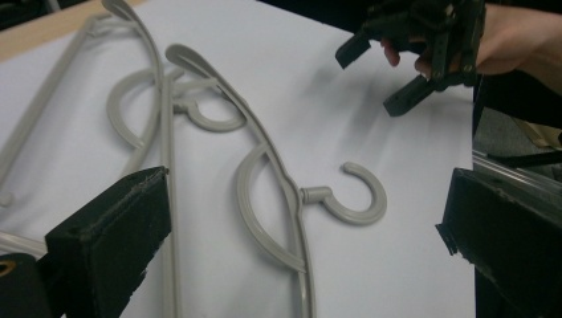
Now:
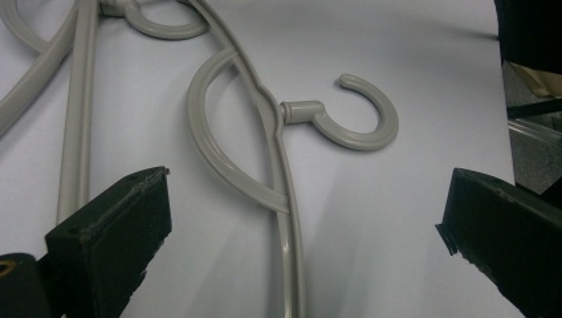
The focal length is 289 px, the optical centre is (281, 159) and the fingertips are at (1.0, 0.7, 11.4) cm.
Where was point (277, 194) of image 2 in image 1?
[298, 259]
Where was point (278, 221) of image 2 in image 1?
[299, 278]
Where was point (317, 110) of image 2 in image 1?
[327, 194]
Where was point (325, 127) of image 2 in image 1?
[332, 207]
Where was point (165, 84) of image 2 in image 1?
[217, 169]
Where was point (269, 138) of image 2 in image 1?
[293, 216]
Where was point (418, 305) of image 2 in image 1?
out of view
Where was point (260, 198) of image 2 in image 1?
[286, 262]
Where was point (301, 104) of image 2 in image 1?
[315, 189]
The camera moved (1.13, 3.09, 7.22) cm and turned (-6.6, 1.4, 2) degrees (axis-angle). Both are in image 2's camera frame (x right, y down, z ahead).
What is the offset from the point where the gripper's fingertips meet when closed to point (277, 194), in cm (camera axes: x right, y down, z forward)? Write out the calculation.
Same point in image 1: (298, 259)
Lens distortion: small
With the camera's turn undone = (298, 259) rotated by (6.6, -1.4, -2) degrees = (293, 222)
Parallax in y = 222 − 194 = 28 px
Pixels from centre = 222 − 159 = 63 px
Depth = (focal length × move down − pixels from centre × move ahead) / parallax = (289 × 3.09 − 63 × 7.22) / 28 = (893.01 − 454.86) / 28 = 438.15 / 28 = 15.6 cm
Right of the camera = (x − centre x) × depth / focal length = (277 − 281) × 15.6 / 289 = -0.2 cm
Down from the camera = (y − centre y) × depth / focal length = (194 − 159) × 15.6 / 289 = 1.9 cm
Offset = (right, down, depth) − fingertips = (-0.2, 1.9, 15.6) − (1.0, 0.7, 11.4) = (-1.2, 1.2, 4.2) cm
Is that point where the fingertips would close? no
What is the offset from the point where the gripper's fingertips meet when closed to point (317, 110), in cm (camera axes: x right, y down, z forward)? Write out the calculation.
Same point in image 1: (327, 194)
Lens distortion: small
With the camera's turn undone = (327, 194) rotated by (6.6, -1.4, -2) degrees = (320, 159)
Parallax in y = 159 − 110 = 49 px
Pixels from centre = 159 − 159 = 0 px
Depth = (focal length × move down − pixels from centre × move ahead) / parallax = (289 × 3.09 − 0 × 7.22) / 49 = (893.01 − 0) / 49 = 893.01 / 49 = 18.2 cm
Right of the camera = (x − centre x) × depth / focal length = (317 − 281) × 18.2 / 289 = 2.3 cm
Down from the camera = (y − centre y) × depth / focal length = (110 − 159) × 18.2 / 289 = -3.1 cm
Offset = (right, down, depth) − fingertips = (2.3, -3.1, 18.2) − (1.0, 0.7, 11.4) = (1.3, -3.8, 6.8) cm
Is that point where the fingertips would close? no
